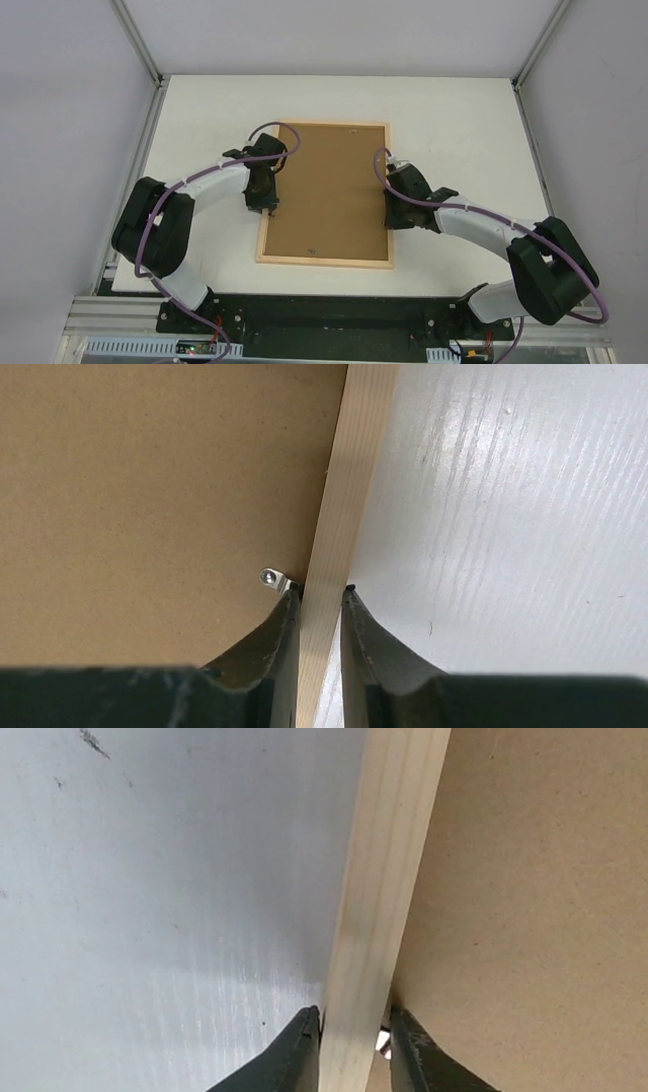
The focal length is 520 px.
What's the fingertip-to-target distance if the target is the rail seen at [400, 800]? Round it.
approx. 7 cm

